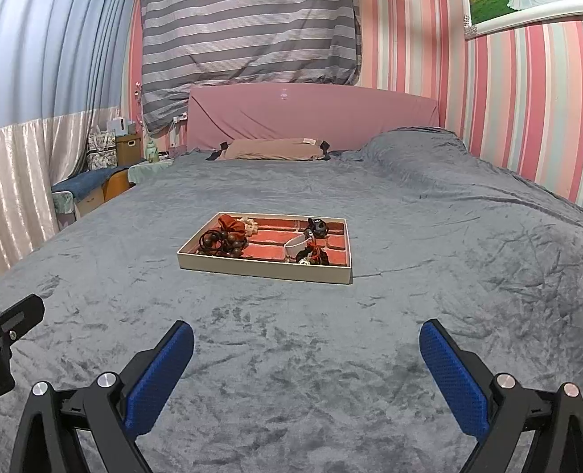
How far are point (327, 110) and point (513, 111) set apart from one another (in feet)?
4.245

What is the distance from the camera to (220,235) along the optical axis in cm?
56.2

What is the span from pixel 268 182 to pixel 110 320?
2.841 ft

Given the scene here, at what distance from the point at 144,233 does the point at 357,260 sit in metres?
0.543

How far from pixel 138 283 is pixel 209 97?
1.883 metres

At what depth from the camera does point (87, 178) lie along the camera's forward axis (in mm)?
1538

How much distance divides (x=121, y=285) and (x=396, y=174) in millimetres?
1181

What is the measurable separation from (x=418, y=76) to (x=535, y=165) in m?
1.341

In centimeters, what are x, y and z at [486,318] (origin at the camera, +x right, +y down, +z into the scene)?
(31.7, 13.2, 35.4)

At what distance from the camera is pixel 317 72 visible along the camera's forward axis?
6.005 feet

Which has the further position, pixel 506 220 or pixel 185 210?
pixel 185 210

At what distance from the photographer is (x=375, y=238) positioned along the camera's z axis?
653mm

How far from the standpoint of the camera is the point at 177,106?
75.70 inches

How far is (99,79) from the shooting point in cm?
158.5

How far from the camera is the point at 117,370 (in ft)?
0.891

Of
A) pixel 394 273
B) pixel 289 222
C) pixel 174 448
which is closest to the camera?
pixel 174 448

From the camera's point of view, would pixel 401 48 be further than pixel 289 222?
Yes

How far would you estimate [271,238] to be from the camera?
64.1 centimetres

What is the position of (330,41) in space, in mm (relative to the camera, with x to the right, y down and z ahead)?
(267, -1465, 1666)

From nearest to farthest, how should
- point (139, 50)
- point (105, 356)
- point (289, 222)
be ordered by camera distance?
point (105, 356) < point (289, 222) < point (139, 50)

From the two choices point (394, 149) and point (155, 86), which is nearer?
point (394, 149)

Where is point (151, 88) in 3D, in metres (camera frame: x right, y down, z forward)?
(-1.163, -1.229, 1.824)

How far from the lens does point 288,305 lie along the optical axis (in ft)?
1.362
